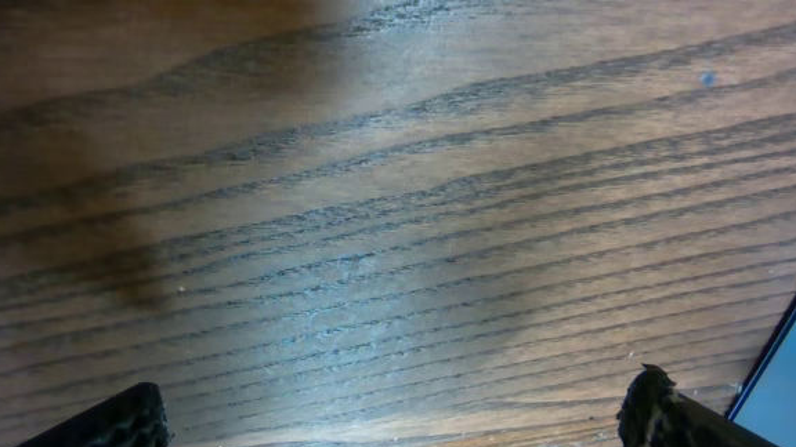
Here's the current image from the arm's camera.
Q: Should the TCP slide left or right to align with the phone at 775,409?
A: right
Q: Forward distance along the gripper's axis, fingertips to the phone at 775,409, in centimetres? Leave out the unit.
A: 5.8
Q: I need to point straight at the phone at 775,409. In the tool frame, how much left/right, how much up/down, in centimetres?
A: right 15.4, down 6.0
